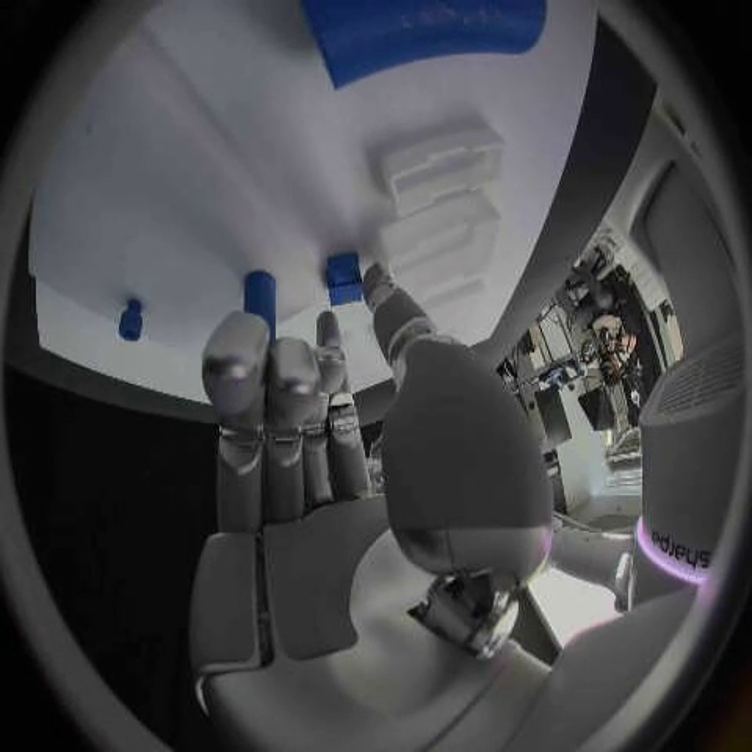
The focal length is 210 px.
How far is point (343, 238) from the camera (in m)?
0.10
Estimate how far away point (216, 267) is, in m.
0.09
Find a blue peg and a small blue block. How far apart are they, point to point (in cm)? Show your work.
Blue peg: at (259, 289), depth ~ 9.0 cm
Small blue block: at (345, 278), depth ~ 10.8 cm
Offset in the image plane ~ 4.1 cm
Depth offset = 10.8 - 9.0 = 1.8 cm
Total distance = sqrt(offset in the image plane**2 + depth offset**2) = sqrt(4.1**2 + 1.8**2) = 4.5 cm
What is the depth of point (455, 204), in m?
0.10
